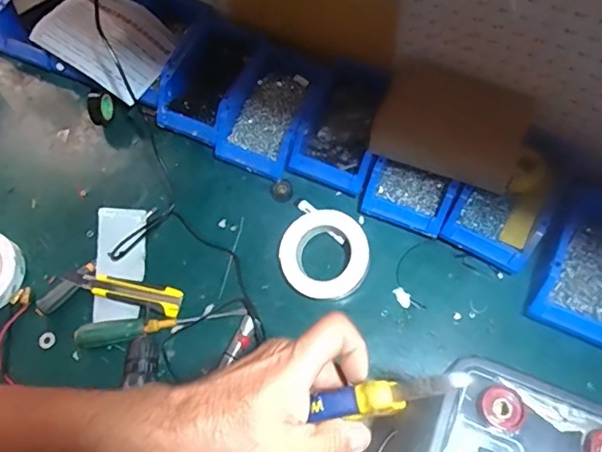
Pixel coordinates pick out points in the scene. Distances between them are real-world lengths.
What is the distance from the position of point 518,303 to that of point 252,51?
543 millimetres

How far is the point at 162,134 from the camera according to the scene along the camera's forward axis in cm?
81.8

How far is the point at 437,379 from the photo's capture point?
0.315m

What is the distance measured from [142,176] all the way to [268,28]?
0.994 ft

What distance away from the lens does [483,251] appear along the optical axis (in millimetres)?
696

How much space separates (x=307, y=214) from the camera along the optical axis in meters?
0.717

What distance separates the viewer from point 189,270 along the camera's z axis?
0.740m

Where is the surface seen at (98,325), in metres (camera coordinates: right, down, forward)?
(-0.272, 0.134, 0.686)

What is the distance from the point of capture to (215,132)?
782 mm

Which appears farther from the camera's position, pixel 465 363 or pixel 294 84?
pixel 294 84

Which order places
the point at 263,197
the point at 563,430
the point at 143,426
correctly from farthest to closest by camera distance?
1. the point at 263,197
2. the point at 563,430
3. the point at 143,426

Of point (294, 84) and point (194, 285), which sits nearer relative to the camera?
point (194, 285)

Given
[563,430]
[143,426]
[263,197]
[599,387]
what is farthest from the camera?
[263,197]

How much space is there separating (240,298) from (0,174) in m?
0.440

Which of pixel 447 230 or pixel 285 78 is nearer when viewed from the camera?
pixel 447 230

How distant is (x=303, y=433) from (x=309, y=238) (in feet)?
1.379

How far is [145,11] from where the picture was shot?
2.838 ft

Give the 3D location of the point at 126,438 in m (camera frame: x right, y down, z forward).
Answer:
(-0.104, 0.126, 0.304)

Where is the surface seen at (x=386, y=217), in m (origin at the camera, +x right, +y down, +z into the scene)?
(0.122, -0.013, 0.733)

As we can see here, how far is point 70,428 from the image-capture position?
0.984ft

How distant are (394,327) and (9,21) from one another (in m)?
0.799

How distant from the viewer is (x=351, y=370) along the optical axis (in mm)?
347

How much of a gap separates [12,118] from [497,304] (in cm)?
82.5
